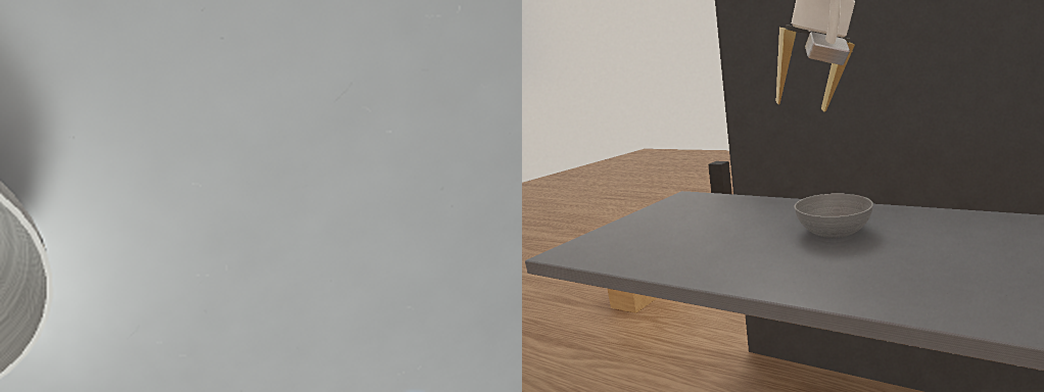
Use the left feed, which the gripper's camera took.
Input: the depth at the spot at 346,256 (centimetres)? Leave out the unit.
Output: 48.0
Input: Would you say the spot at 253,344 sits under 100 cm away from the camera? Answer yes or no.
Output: Yes.
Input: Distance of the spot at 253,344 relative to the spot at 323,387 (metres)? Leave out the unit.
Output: 0.082
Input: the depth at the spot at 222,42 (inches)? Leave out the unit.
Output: 14.7
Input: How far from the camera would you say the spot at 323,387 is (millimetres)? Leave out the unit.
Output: 547
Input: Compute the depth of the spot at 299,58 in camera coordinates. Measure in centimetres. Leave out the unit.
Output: 39.1
